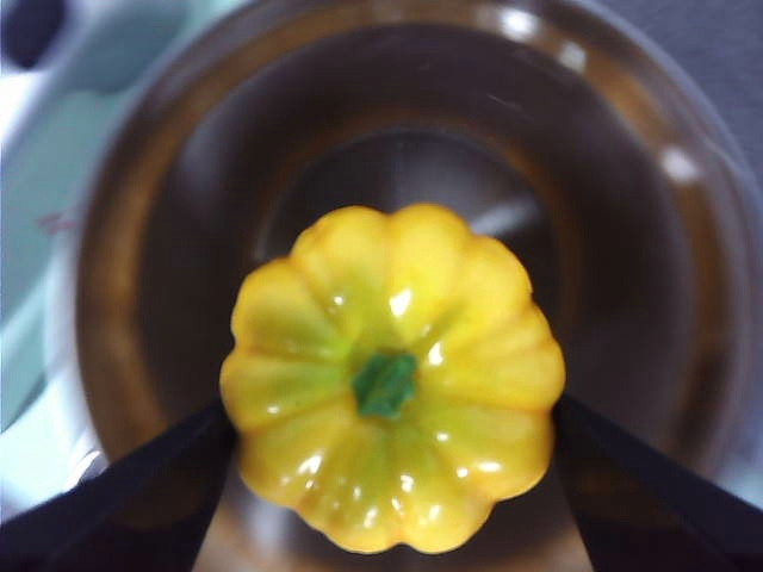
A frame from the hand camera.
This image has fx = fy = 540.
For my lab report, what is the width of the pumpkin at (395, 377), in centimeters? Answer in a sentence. The pumpkin at (395, 377) is roughly 7cm across.
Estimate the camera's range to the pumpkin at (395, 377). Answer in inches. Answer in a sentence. In camera coordinates, the pumpkin at (395, 377) has a depth of 4in.
